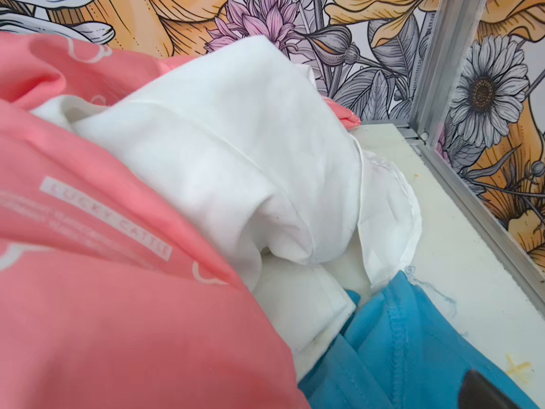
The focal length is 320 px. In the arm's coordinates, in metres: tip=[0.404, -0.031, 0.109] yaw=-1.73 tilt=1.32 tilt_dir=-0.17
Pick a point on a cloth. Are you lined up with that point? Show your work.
Cloth: at (380, 389)
Spot straight below the gripper: below the picture
Error right in the picture: about 0.044 m
Error up in the picture: about 0.024 m
Picture right, in the arm's axes = (cos(yaw), sin(yaw)) = (cos(-1.73), sin(-1.73)) = (-0.159, -0.987)
Picture up, in the arm's axes = (-sin(yaw), cos(yaw)) = (0.987, -0.159)
Move = error right * picture right + error up * picture up = 0.044 * (-0.159, -0.987) + 0.024 * (0.987, -0.159) = (0.017, -0.047) m
Goal = tip + move = (0.404, -0.031) + (0.017, -0.047) = (0.421, -0.078) m
Distance to move = sqrt(0.017^2 + (-0.047)^2) = 0.050 m
Lined up (within 0.02 m)? 0.050 >= 0.02, so no
